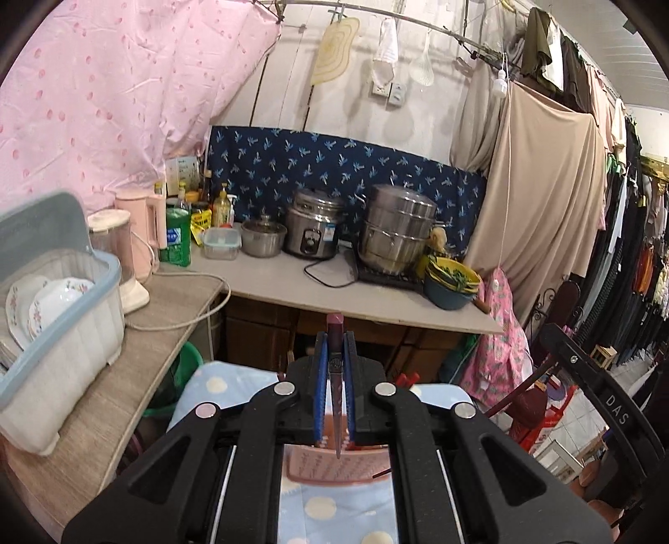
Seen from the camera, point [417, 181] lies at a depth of 1.180 m.
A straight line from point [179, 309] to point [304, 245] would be 0.571 m long.
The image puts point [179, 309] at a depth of 0.551 m.
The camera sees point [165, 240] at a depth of 0.611 m.
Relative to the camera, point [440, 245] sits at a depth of 1.066 m.
